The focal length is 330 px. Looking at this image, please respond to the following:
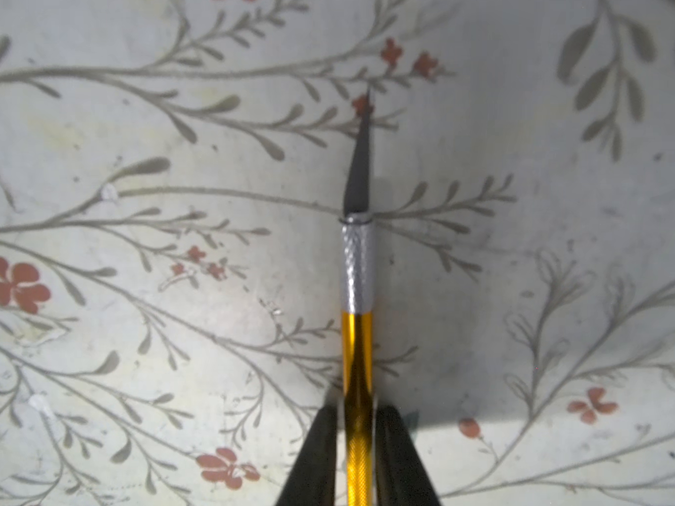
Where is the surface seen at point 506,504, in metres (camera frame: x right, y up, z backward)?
(0.054, -0.075, -0.106)

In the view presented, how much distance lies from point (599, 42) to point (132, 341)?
0.123m

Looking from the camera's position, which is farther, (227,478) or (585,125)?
(227,478)

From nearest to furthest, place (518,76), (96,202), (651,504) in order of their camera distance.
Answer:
(518,76), (96,202), (651,504)

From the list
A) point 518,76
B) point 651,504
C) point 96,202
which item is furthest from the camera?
point 651,504

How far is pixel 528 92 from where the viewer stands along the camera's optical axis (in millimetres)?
59

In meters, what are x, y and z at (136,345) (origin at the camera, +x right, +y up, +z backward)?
(-0.053, -0.023, -0.095)

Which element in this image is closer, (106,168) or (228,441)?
(106,168)

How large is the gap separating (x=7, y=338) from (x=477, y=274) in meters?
0.125

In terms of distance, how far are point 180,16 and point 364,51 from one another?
3.4cm

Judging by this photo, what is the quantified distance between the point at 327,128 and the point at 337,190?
0.039 ft

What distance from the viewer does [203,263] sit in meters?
0.082

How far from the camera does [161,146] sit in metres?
0.072

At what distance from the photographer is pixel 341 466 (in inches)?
4.17

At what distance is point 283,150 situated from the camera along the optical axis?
0.228 ft

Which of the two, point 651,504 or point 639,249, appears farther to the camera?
point 651,504

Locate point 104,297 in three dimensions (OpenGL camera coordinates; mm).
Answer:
(-58, -10, -89)

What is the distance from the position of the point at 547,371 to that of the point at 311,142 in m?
0.080

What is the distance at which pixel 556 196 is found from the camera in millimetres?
66

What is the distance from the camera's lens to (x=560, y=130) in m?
0.061

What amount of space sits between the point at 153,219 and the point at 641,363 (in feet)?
0.404

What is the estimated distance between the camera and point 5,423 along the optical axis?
113 mm

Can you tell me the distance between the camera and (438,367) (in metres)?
0.087
